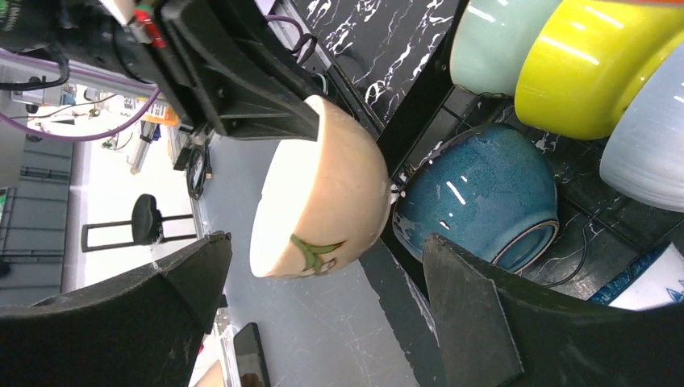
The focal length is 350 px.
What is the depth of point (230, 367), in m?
0.683
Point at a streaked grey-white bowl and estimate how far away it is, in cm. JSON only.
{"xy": [642, 161], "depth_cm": 16.3}
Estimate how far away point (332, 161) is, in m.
0.174
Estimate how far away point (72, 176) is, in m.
2.305
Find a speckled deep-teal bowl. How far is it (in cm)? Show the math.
Pixel: (478, 195)
Edge pixels: (406, 185), (557, 204)
Span in pixels = sqrt((557 - 406)^2 + (204 - 185)^2) = 152 px
Actual span: about 9.6 cm
Depth = focal length * actual span / span in pixels = 350 * 9.6 / 152 = 22.1 cm
